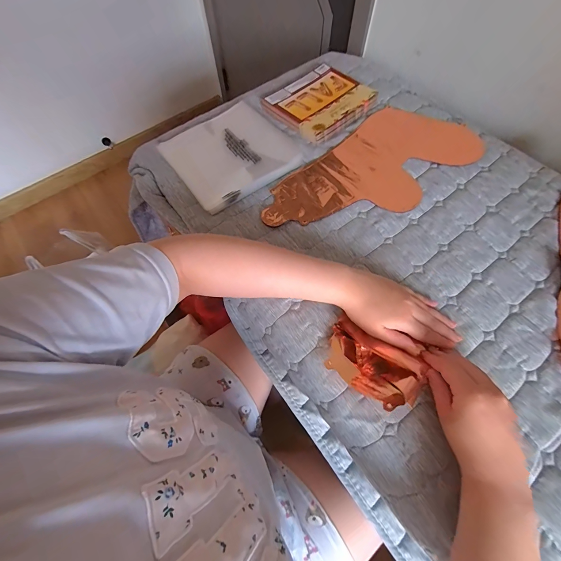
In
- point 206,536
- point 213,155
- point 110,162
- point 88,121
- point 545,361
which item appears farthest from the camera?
point 110,162

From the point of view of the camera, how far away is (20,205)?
1285 millimetres

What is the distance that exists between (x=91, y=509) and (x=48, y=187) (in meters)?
1.647

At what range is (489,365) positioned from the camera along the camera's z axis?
1.182 feet

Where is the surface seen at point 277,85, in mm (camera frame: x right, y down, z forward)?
(-8, -446, 619)

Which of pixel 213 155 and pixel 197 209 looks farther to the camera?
pixel 213 155

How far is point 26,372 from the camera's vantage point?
0.645ft

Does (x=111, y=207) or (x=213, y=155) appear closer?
(x=213, y=155)

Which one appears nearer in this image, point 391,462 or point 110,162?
point 391,462

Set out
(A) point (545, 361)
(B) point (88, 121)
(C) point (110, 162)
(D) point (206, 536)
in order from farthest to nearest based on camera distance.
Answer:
(C) point (110, 162) → (B) point (88, 121) → (A) point (545, 361) → (D) point (206, 536)

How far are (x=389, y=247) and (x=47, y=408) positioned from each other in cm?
45.2

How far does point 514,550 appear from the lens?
235 millimetres

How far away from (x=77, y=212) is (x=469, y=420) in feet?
5.749

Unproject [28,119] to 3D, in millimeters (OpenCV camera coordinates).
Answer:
(-1009, -646, 1081)

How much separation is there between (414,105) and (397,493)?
71.1 cm

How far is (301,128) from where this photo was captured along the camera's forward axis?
21.64 inches

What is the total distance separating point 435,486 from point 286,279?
11.63 inches

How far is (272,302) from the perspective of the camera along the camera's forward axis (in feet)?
1.326

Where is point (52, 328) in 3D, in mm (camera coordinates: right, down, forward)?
(-186, 40, 221)

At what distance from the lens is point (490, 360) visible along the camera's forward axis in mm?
363

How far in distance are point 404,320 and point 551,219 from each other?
0.344 metres

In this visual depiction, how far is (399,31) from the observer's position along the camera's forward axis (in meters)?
0.779

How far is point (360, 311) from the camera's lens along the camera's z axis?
1.181ft
